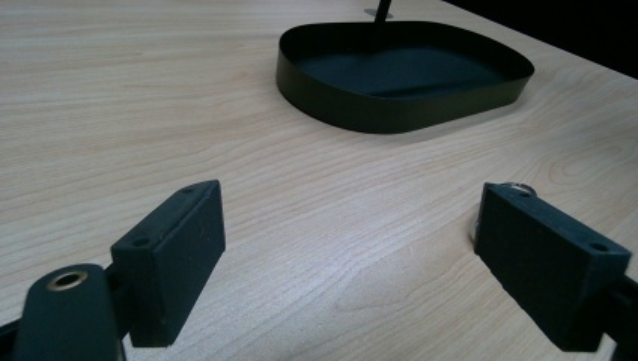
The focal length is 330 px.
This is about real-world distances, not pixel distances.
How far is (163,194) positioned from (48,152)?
0.248ft

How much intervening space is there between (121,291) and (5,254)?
12.2 cm

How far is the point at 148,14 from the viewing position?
14.50 inches

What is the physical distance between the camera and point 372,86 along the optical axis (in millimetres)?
313

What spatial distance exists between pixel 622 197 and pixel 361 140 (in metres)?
0.200

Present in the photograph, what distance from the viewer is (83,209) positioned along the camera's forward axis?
161 millimetres

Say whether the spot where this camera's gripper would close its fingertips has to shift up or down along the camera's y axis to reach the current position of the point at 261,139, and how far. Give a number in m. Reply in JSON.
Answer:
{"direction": "up", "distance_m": 0.036}

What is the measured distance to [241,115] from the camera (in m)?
0.246

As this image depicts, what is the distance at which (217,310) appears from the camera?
5.32 inches

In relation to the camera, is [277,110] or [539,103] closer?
[277,110]

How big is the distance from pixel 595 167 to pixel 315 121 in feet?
0.776

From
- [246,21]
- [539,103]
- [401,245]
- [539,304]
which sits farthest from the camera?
[246,21]

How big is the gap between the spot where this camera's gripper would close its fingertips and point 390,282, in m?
0.066

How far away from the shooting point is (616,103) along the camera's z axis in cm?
39.3

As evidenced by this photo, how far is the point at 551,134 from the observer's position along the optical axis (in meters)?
0.303

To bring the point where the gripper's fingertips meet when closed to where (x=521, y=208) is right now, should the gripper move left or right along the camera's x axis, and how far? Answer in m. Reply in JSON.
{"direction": "right", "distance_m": 0.039}

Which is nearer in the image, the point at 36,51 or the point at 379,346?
the point at 379,346

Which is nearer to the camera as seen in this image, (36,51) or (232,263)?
(232,263)

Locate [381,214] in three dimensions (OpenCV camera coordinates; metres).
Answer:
(0.036, 0.020, 0.191)

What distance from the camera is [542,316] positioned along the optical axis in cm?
7.2

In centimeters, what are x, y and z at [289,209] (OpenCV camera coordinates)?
(-1.7, 1.6, 18.3)

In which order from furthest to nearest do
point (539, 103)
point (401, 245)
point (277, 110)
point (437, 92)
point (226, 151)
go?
1. point (539, 103)
2. point (437, 92)
3. point (277, 110)
4. point (226, 151)
5. point (401, 245)

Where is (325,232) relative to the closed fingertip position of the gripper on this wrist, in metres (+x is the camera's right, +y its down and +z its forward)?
(-0.006, 0.020, 0.062)

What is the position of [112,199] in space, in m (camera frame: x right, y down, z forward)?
(-0.108, 0.010, 0.169)

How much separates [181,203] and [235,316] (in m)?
0.073

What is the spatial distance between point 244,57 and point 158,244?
0.957ft

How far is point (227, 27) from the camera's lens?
1.234 feet
